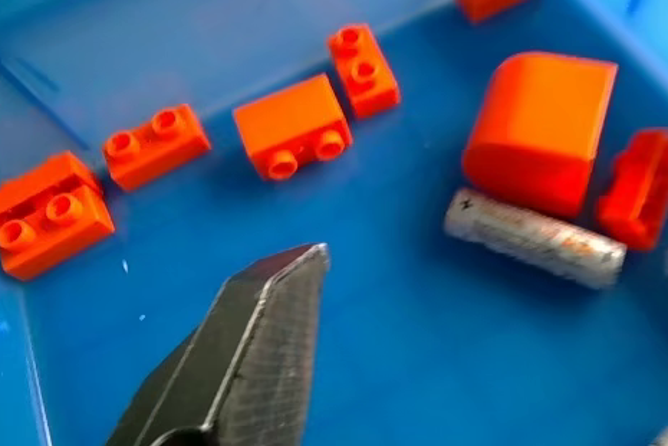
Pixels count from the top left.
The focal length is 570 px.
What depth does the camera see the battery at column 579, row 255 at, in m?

0.155 meters

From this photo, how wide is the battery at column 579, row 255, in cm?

1.4 centimeters

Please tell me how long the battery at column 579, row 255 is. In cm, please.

5.0 centimeters

